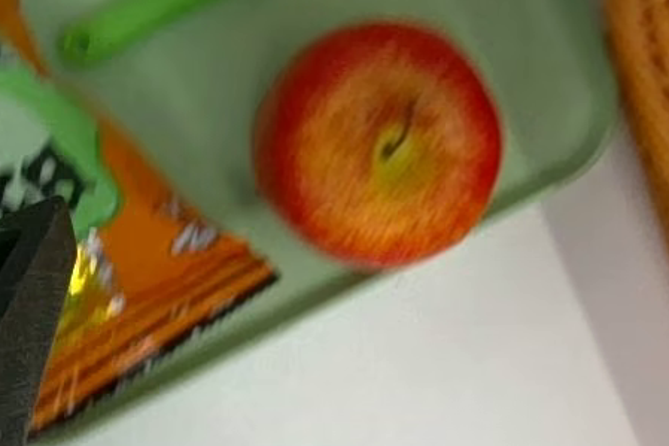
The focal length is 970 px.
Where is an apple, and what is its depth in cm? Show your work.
Position in the image: (380, 126)
Opposite edges: (296, 58), (468, 231)
Size in pixels = sqrt((468 - 296)^2 + (231 - 58)^2) = 244 px
True size ≈ 7.4 cm
Depth = focal length * true size / size in pixels = 970 * 7.4 / 244 = 29.4 cm
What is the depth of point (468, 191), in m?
0.296
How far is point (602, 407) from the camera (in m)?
0.396
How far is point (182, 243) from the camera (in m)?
0.286
